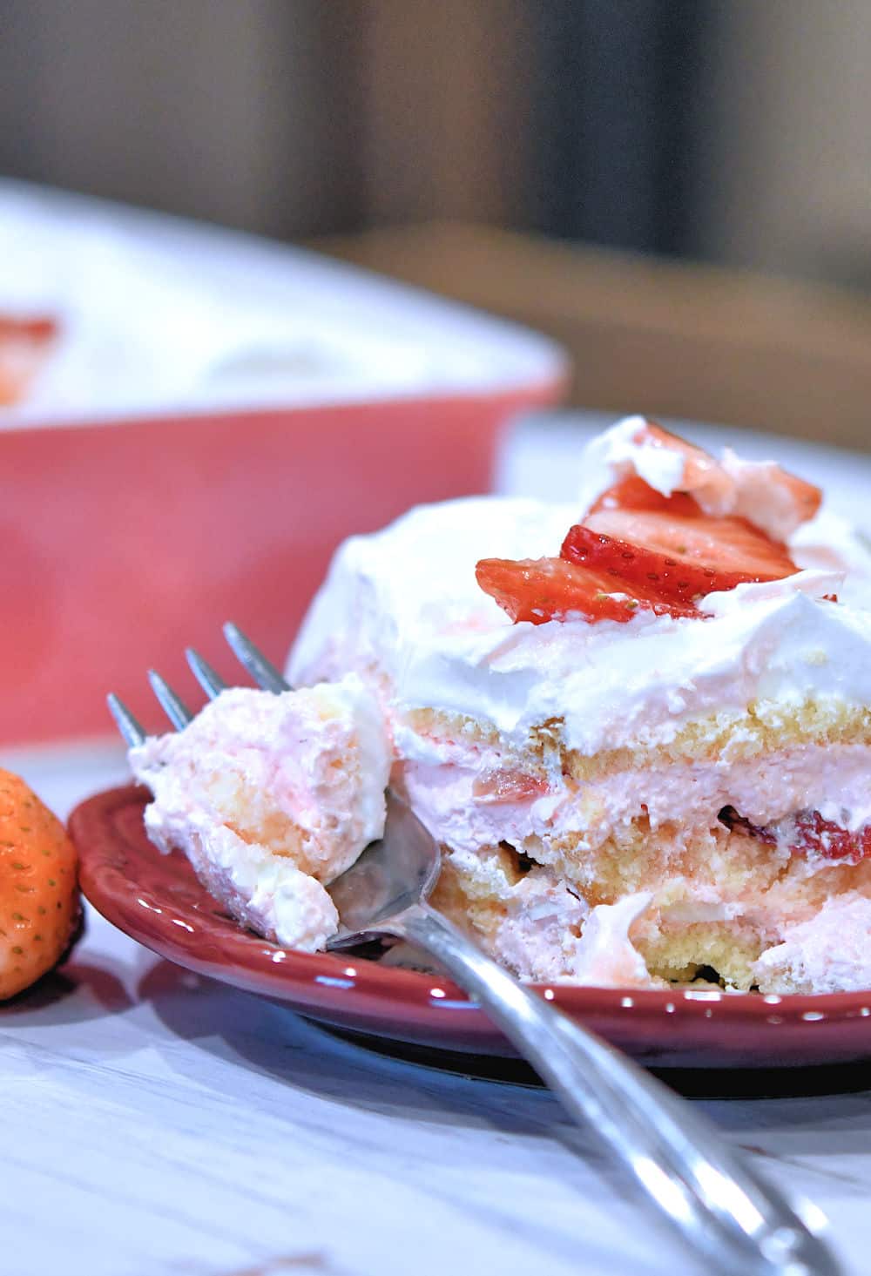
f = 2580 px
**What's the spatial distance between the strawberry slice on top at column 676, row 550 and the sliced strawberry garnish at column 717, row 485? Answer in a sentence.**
The distance is about 2.4 cm.

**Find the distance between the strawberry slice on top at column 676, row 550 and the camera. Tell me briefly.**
Looks like 37.5 cm.

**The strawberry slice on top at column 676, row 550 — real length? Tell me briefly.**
Roughly 3.3 cm at its longest.

